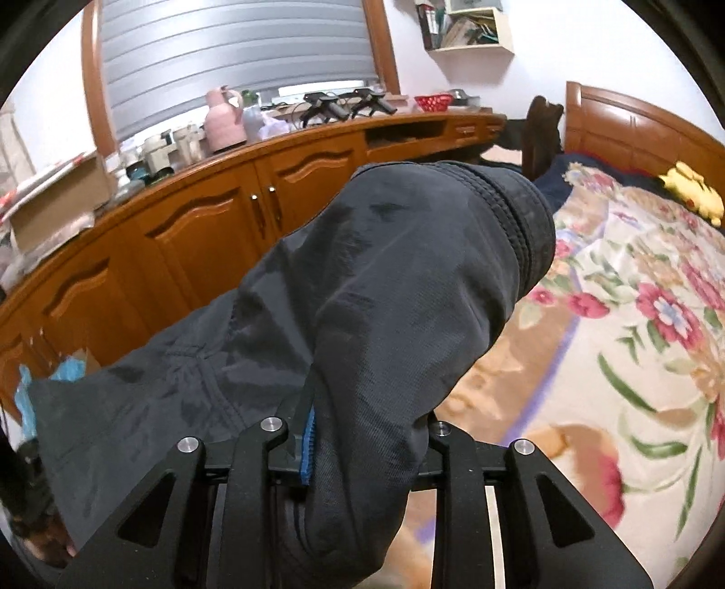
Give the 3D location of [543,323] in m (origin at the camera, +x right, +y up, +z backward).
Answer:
(0.266, -0.033, -0.328)

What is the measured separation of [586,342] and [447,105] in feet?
4.857

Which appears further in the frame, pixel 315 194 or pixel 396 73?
pixel 396 73

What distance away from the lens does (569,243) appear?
47.9cm

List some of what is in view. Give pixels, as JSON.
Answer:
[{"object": "bed", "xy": [644, 345]}, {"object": "dark garment", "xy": [363, 317]}]

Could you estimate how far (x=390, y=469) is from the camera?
6.7 centimetres

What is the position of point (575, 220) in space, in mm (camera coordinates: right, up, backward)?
(601, 216, -559)

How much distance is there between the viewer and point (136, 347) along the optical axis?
597 millimetres

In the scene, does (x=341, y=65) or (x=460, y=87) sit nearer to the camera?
(x=341, y=65)

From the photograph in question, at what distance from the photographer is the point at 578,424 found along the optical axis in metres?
0.206

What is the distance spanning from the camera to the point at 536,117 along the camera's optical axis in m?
0.653

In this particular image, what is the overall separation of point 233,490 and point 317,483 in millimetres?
31

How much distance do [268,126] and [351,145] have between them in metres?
0.277

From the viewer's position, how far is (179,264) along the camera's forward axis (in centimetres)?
61.5

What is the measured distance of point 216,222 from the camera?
64.0 centimetres

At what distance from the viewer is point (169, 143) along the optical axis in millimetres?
685

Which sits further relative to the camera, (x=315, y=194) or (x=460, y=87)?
(x=460, y=87)

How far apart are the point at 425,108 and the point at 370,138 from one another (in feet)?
2.253
